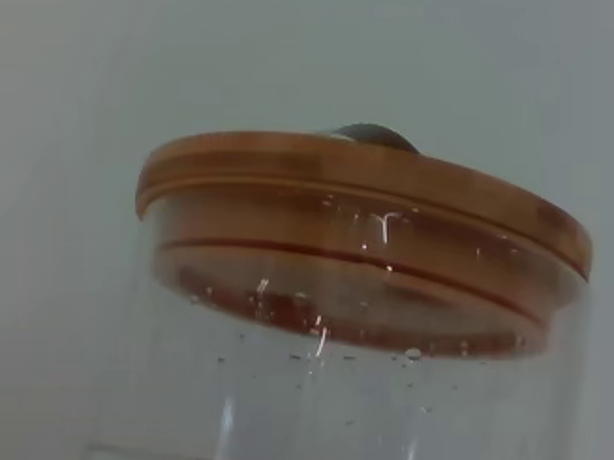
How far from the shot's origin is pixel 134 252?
0.458 m

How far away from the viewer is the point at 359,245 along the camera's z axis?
0.329m

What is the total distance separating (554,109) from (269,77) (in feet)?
0.438

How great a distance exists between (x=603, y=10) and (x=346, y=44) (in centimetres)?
12.8

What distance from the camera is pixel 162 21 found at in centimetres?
47.6

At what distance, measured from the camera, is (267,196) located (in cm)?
33.1

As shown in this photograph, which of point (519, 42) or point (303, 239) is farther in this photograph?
point (519, 42)

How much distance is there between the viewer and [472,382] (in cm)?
41.6

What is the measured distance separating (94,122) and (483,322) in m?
0.192

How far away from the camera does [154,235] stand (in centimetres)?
37.7

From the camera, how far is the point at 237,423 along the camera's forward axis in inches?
13.84

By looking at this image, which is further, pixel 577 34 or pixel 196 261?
pixel 577 34

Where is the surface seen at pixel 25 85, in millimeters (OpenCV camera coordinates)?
(-113, -58, 457)

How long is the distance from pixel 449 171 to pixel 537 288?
0.170ft

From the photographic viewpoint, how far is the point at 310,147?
1.064 feet

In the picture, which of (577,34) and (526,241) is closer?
(526,241)

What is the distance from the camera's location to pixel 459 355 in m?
0.395

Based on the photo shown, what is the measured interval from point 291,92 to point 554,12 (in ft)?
0.438

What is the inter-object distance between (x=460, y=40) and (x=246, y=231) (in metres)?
0.214

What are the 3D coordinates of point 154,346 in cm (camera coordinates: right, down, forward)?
(-5.4, 4.2, 40.8)

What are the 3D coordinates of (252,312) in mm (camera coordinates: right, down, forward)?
(-17, 27, 367)
